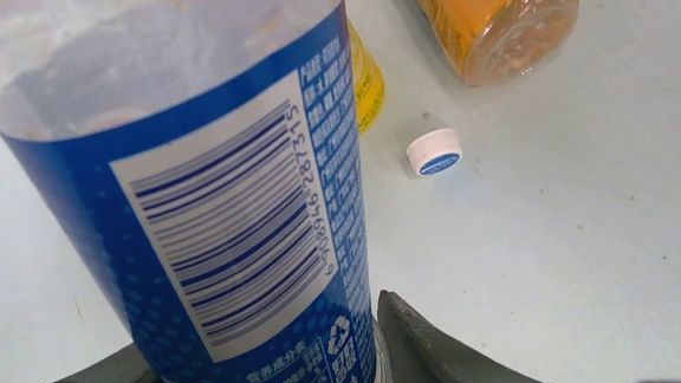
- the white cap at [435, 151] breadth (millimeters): 29
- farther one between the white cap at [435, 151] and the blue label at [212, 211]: white cap
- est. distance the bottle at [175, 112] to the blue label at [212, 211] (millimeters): 14
